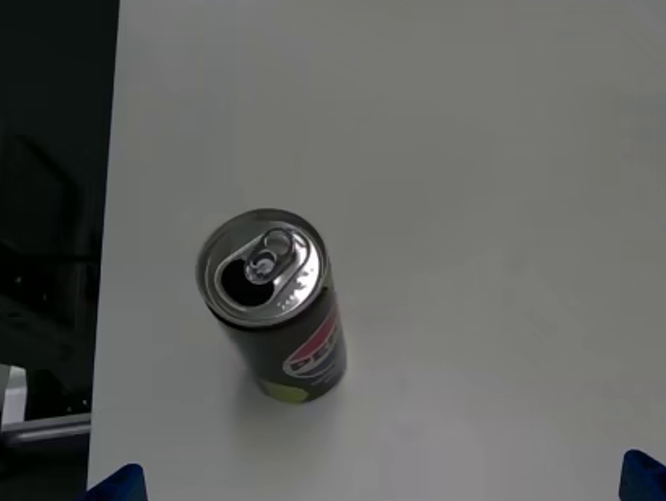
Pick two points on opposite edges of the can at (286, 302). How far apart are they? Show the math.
Actual size ~ 4.4 cm
Endpoints: (229, 331), (332, 279)
Size in pixels = sqrt((332 - 229)**2 + (331 - 279)**2) = 115 px
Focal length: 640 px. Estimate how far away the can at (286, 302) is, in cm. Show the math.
Distance from the camera = focal length * actual size / size in pixels = 640 * 4.4 / 115 = 24.5 cm
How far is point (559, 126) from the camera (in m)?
0.405
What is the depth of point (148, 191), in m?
0.383
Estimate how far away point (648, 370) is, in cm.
33.0
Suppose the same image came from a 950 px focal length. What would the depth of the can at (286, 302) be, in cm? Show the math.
Distance from the camera = focal length * actual size / size in pixels = 950 * 4.4 / 115 = 36.3 cm
